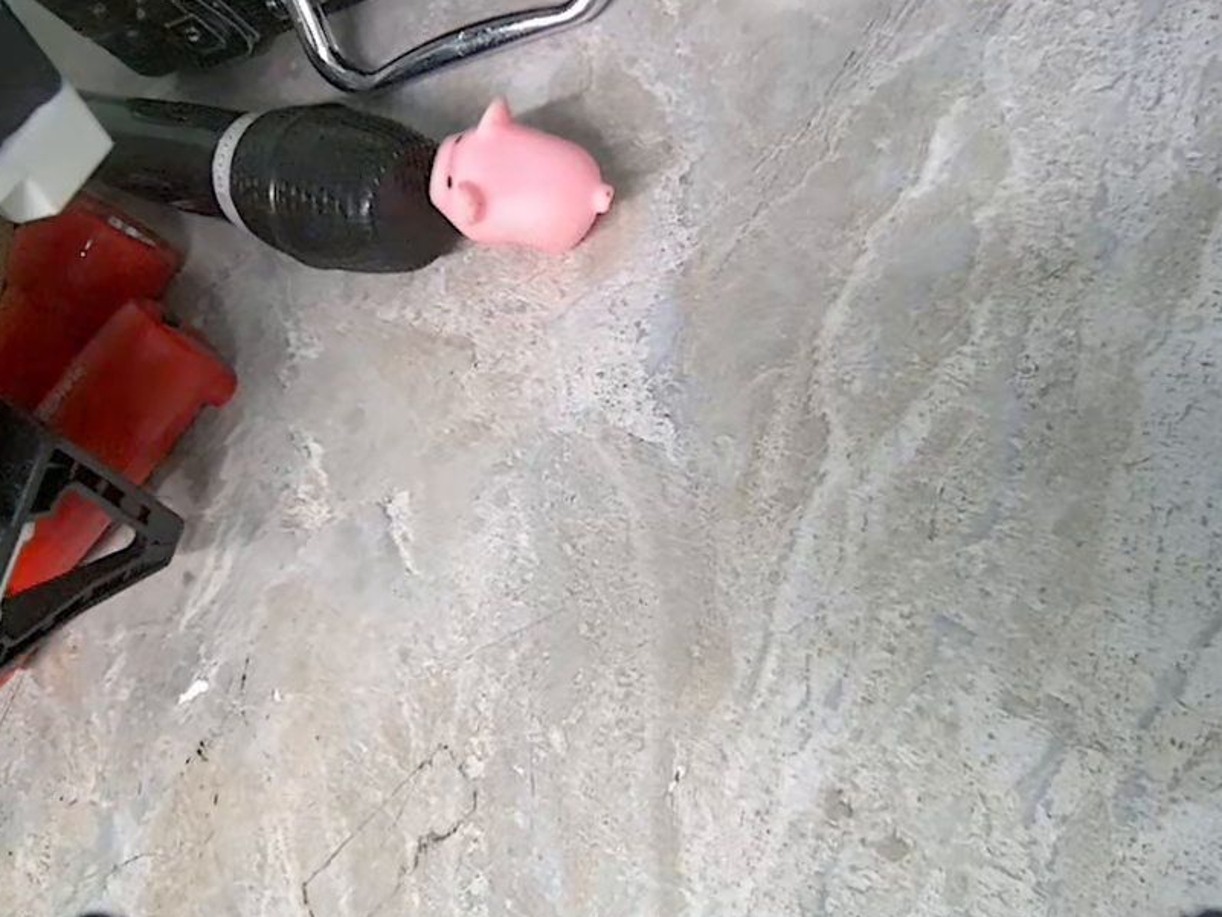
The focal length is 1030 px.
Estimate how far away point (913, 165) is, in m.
0.255
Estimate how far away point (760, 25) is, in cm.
28.7
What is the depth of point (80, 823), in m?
0.303
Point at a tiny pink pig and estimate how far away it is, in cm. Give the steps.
Pixel: (524, 191)
Opposite edges: (444, 142), (587, 231)
Size in pixels = sqrt((587 - 444)^2 + (231 - 142)^2) = 168 px
Actual size ≈ 4.4 cm
Depth = focal length * actual size / size in pixels = 1030 * 4.4 / 168 = 27.0 cm
